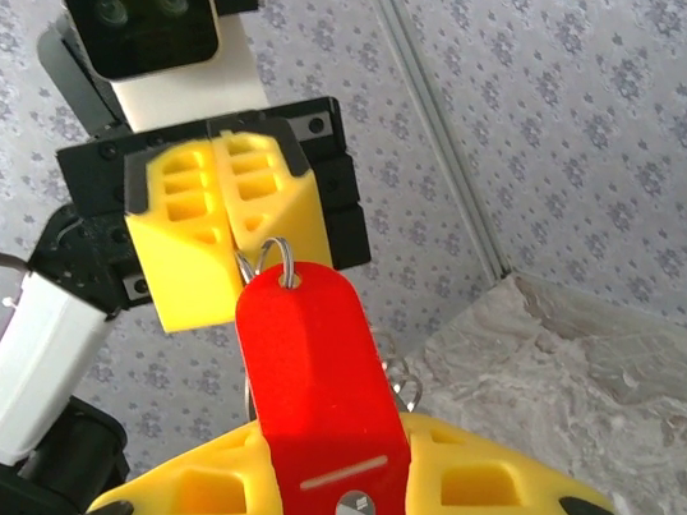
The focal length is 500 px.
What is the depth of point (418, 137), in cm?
91.1
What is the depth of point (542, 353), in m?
0.773
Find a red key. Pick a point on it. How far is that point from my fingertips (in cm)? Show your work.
Where the fingertips would meet: at (344, 443), depth ~ 9.3 cm
Red key: at (318, 382), depth ~ 8.0 cm
Forward = object depth - fingertip depth = 8.0 - 9.3 = -1.3 cm
Right of the fingertips ~ -0.4 cm
Down from the fingertips ~ -1.5 cm
Total distance = sqrt(forward**2 + right**2 + down**2) = sqrt((-1.3)**2 + (-0.4)**2 + (-1.5)**2) = 2.0 cm
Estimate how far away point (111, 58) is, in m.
0.157
